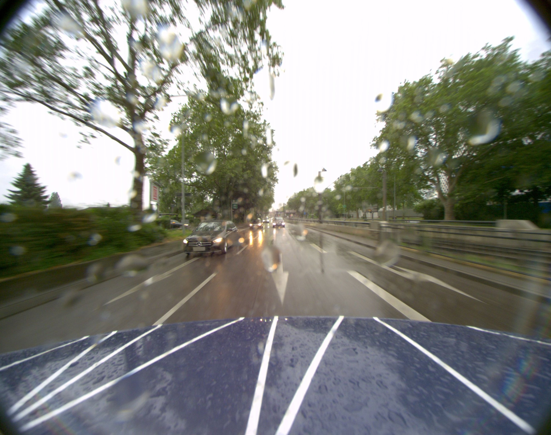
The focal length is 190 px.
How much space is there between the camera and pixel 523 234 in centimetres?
1046

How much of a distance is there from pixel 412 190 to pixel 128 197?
4801cm

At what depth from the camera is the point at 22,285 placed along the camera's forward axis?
522 centimetres

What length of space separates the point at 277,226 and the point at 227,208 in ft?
37.0

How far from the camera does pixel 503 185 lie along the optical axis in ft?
93.5

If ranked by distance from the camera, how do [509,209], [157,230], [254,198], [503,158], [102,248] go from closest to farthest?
1. [102,248]
2. [157,230]
3. [503,158]
4. [509,209]
5. [254,198]

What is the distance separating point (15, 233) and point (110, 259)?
278cm

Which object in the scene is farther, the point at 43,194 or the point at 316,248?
the point at 43,194

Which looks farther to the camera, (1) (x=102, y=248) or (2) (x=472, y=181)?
(2) (x=472, y=181)

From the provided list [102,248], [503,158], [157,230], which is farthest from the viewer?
[503,158]

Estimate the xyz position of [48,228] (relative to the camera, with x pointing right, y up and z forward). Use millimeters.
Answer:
(-7622, -303, 6459)

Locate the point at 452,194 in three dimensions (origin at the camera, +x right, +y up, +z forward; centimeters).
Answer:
(2555, 365, 2817)

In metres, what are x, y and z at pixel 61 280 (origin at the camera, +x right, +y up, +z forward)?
(-6.00, -1.70, 5.39)

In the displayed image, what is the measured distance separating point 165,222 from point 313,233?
1762 centimetres

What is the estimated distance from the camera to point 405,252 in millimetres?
8158

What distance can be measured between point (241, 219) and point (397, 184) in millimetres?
35608

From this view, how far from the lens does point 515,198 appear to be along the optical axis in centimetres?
3214

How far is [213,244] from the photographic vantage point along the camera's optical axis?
8.26 metres

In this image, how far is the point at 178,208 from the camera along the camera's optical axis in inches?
1759

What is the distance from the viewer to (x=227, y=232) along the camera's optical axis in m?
9.51

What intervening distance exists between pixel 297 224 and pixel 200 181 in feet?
65.0

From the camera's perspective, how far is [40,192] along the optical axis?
30.7 metres

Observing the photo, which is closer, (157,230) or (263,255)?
(263,255)
